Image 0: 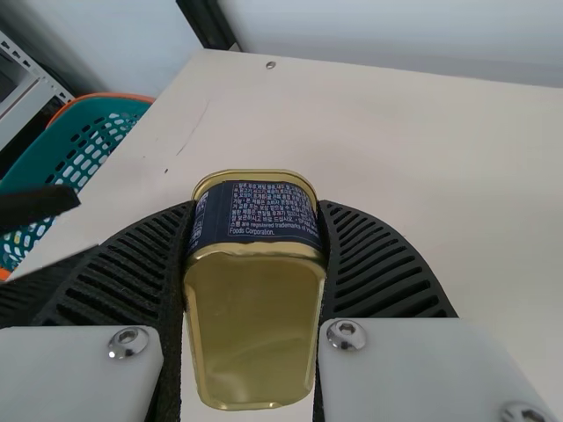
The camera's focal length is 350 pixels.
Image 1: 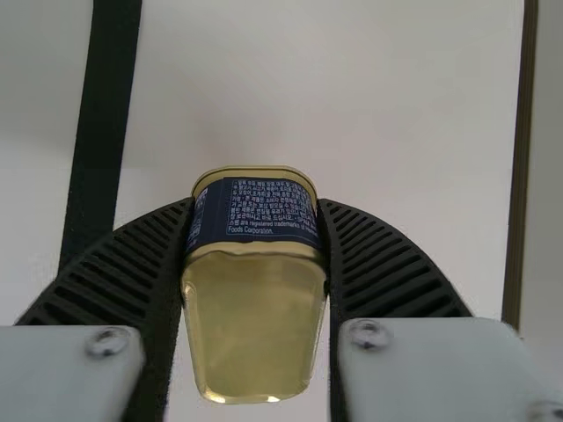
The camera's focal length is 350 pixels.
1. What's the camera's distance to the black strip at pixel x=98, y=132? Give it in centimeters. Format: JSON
{"value_cm": 19.0}
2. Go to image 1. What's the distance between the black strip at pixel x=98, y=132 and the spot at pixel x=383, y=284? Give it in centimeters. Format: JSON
{"value_cm": 17.6}
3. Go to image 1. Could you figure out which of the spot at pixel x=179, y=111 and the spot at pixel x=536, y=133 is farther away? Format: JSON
{"value": "spot at pixel x=536, y=133"}
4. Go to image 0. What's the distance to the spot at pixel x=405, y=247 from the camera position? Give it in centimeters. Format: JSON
{"value_cm": 9.3}
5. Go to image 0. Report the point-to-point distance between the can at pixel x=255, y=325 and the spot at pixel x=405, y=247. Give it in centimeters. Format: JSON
{"value_cm": 5.1}
